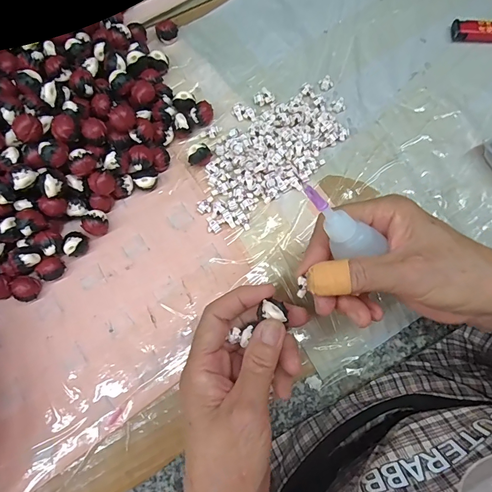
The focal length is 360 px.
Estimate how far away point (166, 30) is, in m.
0.336
